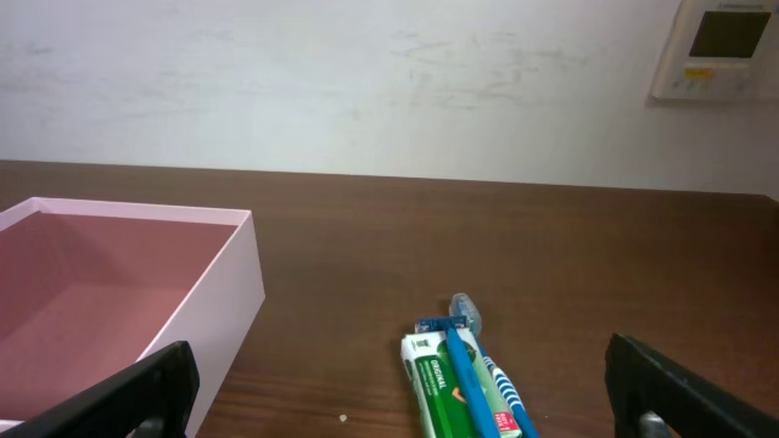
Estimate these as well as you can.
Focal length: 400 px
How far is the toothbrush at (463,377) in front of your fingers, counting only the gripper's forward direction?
11.7 cm.

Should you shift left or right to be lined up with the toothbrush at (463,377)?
Right.

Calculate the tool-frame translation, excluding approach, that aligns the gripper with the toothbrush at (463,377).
Right: 4.9 cm and down: 12.8 cm.

